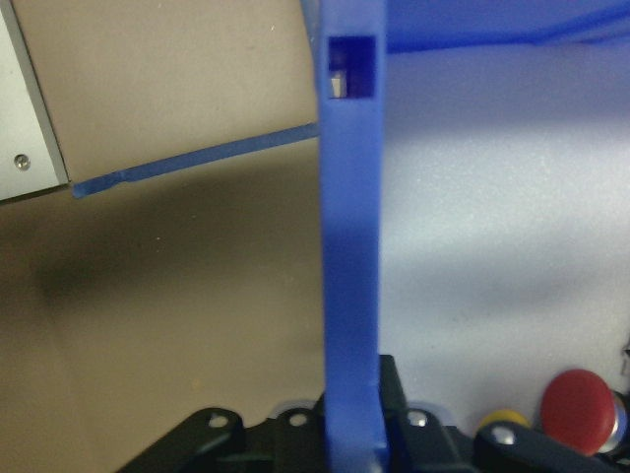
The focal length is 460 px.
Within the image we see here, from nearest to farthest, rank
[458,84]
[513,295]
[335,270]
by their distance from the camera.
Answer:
[335,270] → [458,84] → [513,295]

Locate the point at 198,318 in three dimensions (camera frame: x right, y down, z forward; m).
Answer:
(-0.090, 0.061, 0.339)

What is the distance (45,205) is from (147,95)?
0.108 m

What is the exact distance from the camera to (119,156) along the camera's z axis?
0.317m

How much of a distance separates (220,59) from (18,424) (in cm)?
31.7

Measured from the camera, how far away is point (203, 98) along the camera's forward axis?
1.017 ft

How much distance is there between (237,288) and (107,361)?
115 mm

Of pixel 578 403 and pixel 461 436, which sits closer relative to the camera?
pixel 461 436

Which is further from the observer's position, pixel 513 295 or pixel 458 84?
pixel 513 295

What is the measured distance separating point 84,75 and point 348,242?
0.296 metres

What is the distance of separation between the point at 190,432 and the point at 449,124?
26.6 cm

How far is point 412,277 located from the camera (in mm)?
332

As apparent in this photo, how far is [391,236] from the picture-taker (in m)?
0.327

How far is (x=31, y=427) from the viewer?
13.95 inches

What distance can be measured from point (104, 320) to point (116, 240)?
0.204ft

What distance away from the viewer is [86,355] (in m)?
0.344

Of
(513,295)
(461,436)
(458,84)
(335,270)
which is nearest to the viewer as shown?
(335,270)

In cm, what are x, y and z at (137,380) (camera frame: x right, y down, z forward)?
(-13.9, 11.0, 34.8)

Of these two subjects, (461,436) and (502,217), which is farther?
(502,217)

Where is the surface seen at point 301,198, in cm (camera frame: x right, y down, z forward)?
(-1.2, -2.7, 32.3)

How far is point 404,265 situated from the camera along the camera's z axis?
1.084ft

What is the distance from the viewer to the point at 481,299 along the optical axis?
0.335m

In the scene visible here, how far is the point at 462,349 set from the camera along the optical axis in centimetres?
34.0
